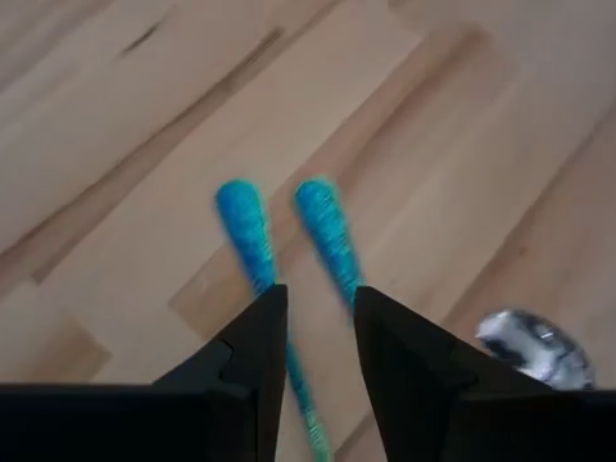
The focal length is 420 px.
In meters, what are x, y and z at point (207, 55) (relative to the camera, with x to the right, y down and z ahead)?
(-0.044, -0.077, 0.181)

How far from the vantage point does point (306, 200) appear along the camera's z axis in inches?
7.08

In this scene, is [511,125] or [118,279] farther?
[511,125]

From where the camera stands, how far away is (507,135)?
0.207 meters

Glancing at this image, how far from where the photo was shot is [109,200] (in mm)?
163

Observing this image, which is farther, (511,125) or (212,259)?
(511,125)

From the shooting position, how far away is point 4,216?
153 millimetres

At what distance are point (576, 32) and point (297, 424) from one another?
241mm

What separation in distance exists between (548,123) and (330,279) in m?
0.138

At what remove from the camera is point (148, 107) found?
6.77 inches

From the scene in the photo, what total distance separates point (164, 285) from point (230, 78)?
93 mm

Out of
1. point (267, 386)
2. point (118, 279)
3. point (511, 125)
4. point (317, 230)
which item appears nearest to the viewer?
point (267, 386)

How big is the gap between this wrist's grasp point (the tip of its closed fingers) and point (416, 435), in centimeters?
4.5

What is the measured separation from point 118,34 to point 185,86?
36mm

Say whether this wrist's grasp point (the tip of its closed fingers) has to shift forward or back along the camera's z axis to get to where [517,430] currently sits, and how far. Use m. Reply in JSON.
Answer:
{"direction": "back", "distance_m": 0.065}

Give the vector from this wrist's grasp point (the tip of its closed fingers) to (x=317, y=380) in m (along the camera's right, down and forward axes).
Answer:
(-0.001, 0.041, 0.059)

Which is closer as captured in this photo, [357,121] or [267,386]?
[267,386]

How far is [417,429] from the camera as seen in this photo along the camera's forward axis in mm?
68

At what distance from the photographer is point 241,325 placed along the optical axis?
78 mm

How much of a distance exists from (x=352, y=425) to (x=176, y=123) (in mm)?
145

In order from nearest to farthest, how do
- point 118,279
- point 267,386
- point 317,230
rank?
point 267,386
point 118,279
point 317,230

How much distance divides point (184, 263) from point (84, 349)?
0.049 meters

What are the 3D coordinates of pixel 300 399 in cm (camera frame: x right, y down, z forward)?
(-0.3, 6.8, 16.6)

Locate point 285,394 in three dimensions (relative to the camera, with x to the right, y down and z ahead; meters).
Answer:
(-0.009, 0.066, 0.165)

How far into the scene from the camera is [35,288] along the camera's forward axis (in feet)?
0.498

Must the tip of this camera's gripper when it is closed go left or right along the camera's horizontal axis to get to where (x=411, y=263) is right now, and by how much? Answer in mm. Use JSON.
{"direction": "right", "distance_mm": 41}

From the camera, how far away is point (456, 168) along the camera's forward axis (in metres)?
0.198
